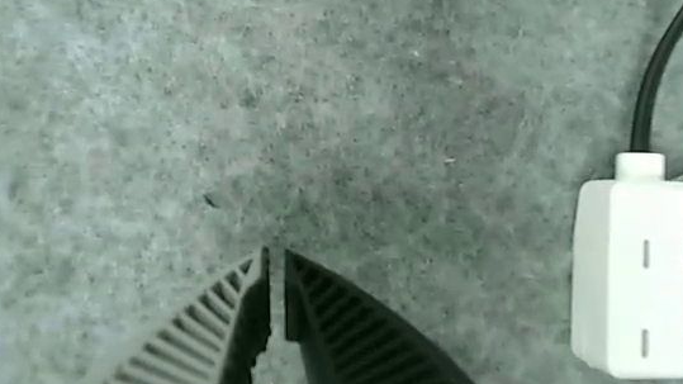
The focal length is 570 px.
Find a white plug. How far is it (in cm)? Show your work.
Location: (646, 236)
Endpoints: (644, 153), (644, 378)
Apparent size = 378 - 153 = 225 px
True size ≈ 5.7 cm
Depth = focal length · true size / apparent size = 570 · 5.7 / 225 = 14.4 cm
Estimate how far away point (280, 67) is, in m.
0.148
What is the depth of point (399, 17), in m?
0.152
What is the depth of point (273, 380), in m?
0.146
